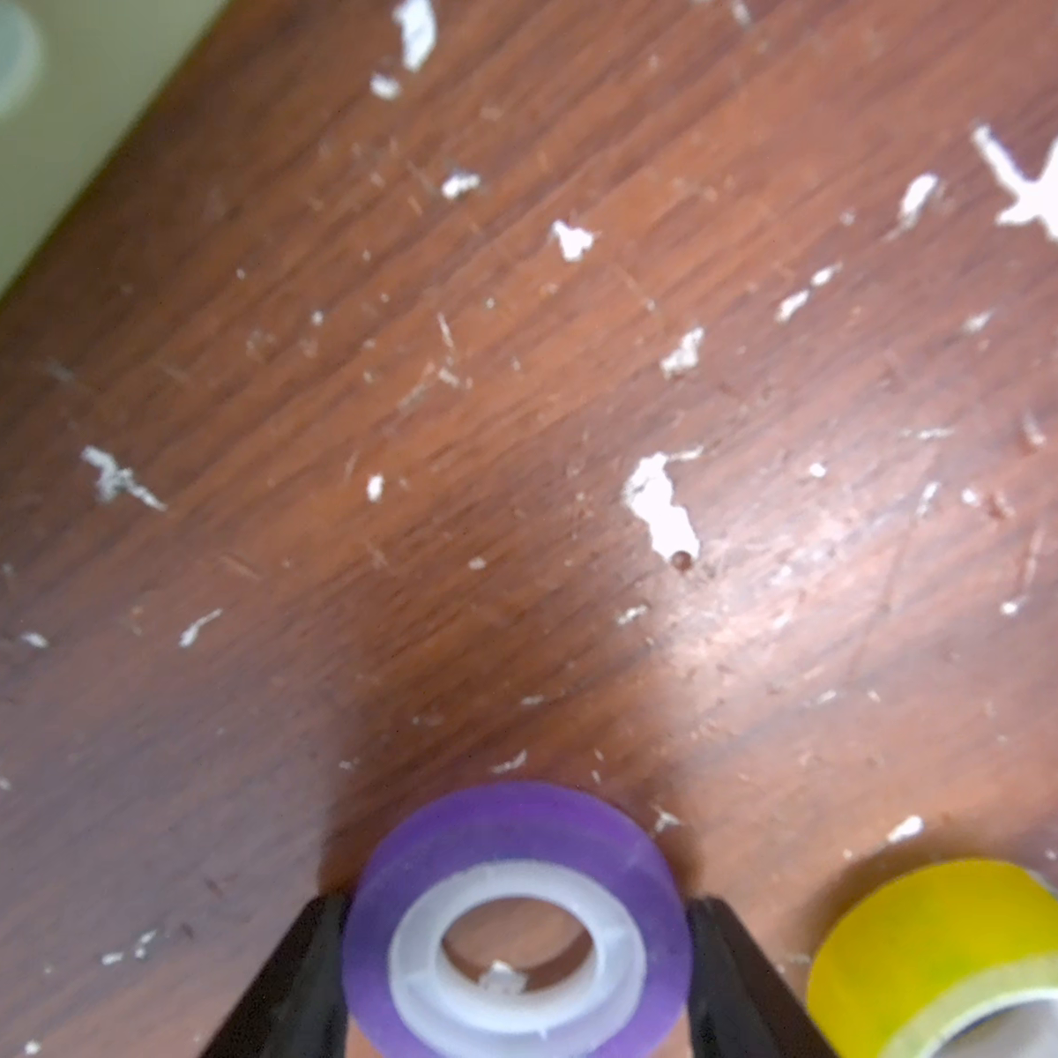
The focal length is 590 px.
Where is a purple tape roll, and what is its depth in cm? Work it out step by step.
Position in the image: (516, 839)
Edges: (347, 920), (686, 920)
Apparent span = 686 - 347 = 339 px
Actual span ≈ 4.8 cm
Depth = focal length * actual span / apparent span = 590 * 4.8 / 339 = 8.4 cm
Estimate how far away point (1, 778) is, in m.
0.081
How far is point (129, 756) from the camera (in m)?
0.081
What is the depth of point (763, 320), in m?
0.071
